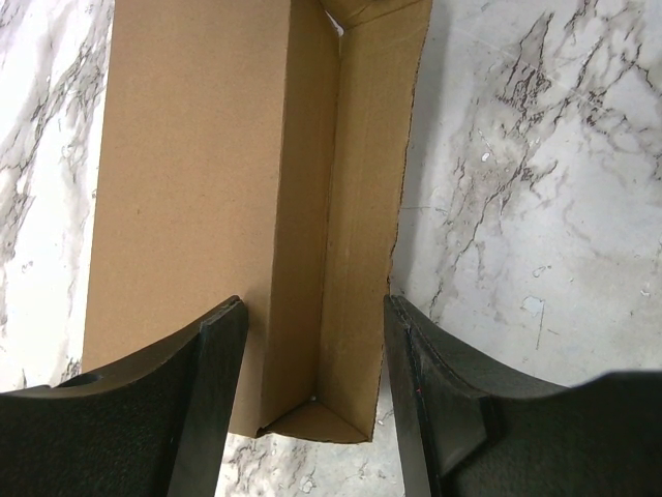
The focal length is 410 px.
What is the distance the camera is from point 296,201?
15.8cm

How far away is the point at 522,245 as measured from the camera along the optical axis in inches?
6.38

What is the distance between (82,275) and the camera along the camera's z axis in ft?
0.841

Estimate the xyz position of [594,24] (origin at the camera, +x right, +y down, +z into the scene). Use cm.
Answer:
(10.2, -9.0, 15.8)

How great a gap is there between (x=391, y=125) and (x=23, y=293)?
0.275m

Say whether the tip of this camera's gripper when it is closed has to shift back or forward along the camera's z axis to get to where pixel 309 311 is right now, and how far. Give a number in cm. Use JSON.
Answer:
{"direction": "forward", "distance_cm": 2.1}

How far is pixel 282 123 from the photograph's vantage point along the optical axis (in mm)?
148

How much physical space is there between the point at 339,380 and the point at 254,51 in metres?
0.136

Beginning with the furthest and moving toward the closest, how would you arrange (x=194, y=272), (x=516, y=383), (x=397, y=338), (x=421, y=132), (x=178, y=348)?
1. (x=421, y=132)
2. (x=194, y=272)
3. (x=397, y=338)
4. (x=178, y=348)
5. (x=516, y=383)

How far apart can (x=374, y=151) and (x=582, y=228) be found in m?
0.087

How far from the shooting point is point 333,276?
177 millimetres

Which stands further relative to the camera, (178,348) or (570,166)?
(570,166)

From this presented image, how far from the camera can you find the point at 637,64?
0.152 meters

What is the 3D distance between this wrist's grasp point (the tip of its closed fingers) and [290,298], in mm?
13

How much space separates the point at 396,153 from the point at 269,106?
5.5cm

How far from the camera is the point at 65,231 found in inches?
10.45

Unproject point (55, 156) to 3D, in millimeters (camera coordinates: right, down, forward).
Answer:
(-192, -67, 275)

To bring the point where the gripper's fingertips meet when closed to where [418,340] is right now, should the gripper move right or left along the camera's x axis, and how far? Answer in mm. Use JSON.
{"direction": "right", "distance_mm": 28}

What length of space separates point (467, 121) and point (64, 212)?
0.256 metres

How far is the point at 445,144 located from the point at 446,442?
0.444ft

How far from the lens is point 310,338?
0.172 m

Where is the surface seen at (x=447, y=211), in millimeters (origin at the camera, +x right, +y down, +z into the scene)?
(48, -18, 174)

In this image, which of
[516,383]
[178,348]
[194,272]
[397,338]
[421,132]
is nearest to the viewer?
[516,383]

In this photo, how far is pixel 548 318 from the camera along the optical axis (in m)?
0.157

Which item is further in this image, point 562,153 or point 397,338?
point 562,153

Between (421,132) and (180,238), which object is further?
(421,132)

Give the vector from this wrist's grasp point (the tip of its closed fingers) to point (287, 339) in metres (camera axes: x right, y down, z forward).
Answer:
(-0.011, 0.014, 0.007)
